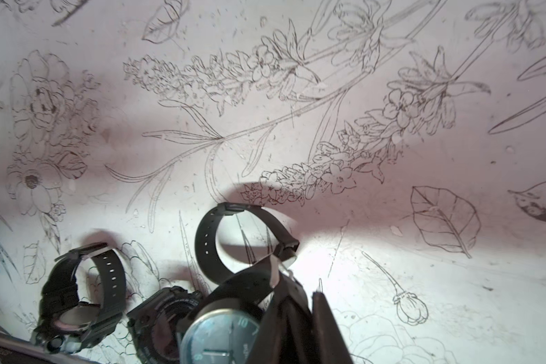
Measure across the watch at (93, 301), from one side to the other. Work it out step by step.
Real size ≈ 7.7 cm
Edges: (42, 289), (123, 308)
Size in pixels = √((123 - 42)² + (308 - 289)²) = 83 px
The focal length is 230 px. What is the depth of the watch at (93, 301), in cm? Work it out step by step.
Depth = focal length · real size / size in pixels = 230 · 7.7 / 83 = 21.3 cm
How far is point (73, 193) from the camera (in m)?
0.241
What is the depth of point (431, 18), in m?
0.137
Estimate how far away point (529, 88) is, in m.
0.126
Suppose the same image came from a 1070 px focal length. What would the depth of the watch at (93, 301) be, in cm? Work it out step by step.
Depth = focal length · real size / size in pixels = 1070 · 7.7 / 83 = 99.3 cm
